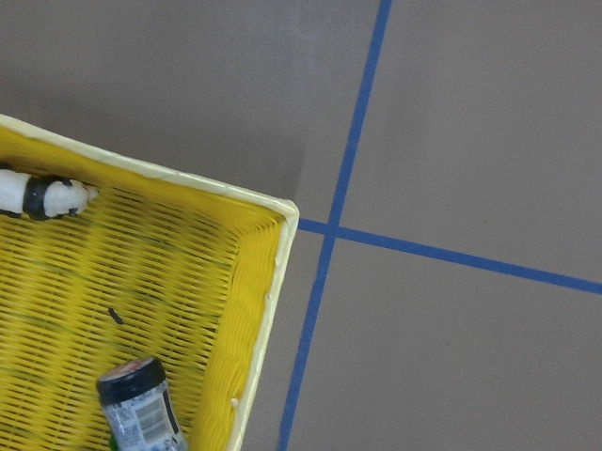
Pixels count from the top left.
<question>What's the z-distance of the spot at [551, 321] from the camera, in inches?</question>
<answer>15.6 in.</answer>
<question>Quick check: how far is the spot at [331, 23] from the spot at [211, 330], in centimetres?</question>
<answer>28.1 cm.</answer>
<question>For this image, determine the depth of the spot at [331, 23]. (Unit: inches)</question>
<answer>14.8 in.</answer>
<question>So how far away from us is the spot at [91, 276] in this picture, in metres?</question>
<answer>0.348 m.</answer>
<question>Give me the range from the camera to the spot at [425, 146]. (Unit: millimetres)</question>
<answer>384 mm.</answer>
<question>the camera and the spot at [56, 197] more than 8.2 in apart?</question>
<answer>Yes.</answer>
